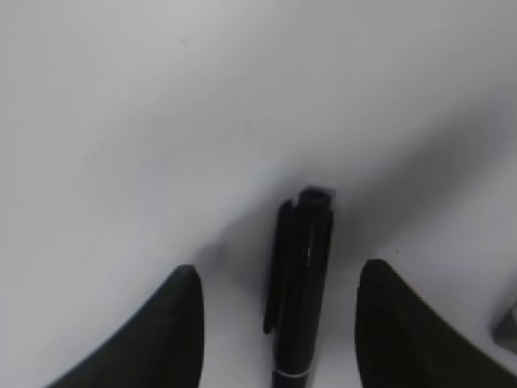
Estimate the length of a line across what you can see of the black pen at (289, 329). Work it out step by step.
True size ≈ 1.4 cm
Edges: (263, 326), (317, 334)
Size in the image = √((317 − 263)² + (334 − 326)²) = 55 px
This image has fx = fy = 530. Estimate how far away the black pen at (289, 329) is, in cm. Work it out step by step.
Depth = focal length × true size ÷ size in the image = 530 × 1.4 ÷ 55 = 13.5 cm
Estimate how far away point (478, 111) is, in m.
0.113
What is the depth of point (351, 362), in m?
0.143
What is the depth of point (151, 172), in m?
0.126
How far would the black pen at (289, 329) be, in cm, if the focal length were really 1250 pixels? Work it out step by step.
Depth = focal length × true size ÷ size in the image = 1250 × 1.4 ÷ 55 = 31.8 cm
